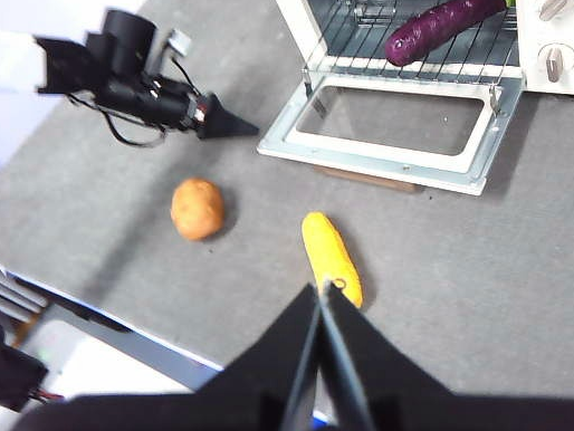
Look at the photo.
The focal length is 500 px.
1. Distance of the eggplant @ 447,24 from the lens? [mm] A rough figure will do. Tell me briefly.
534mm, roughly.
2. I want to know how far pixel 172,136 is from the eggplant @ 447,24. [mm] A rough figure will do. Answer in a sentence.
It's about 453mm.
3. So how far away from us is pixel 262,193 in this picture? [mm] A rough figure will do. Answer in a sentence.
It's 663mm away.
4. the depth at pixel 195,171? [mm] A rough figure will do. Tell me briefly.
Roughly 737mm from the viewpoint.
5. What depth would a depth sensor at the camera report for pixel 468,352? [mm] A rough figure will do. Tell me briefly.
Approximately 455mm.
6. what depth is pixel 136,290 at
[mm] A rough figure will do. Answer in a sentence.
I'd say 658mm.
